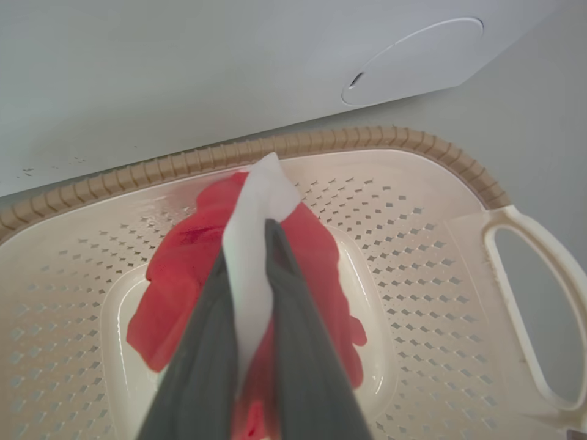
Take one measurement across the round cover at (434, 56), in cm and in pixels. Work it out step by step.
Physical span ≈ 11.2 cm
Opposite edges: (354, 78), (478, 45)
Span in pixels = √((478 - 354)² + (78 - 45)²) = 128 px
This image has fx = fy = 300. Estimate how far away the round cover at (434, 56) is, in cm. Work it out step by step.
Distance from the camera = focal length · physical span / span in pixels = 300 · 11.2 / 128 = 26.2 cm
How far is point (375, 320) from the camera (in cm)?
29.4
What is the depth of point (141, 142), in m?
0.269
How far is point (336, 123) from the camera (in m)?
0.330
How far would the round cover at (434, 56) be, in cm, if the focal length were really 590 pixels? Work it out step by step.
Distance from the camera = focal length · physical span / span in pixels = 590 · 11.2 / 128 = 51.6 cm
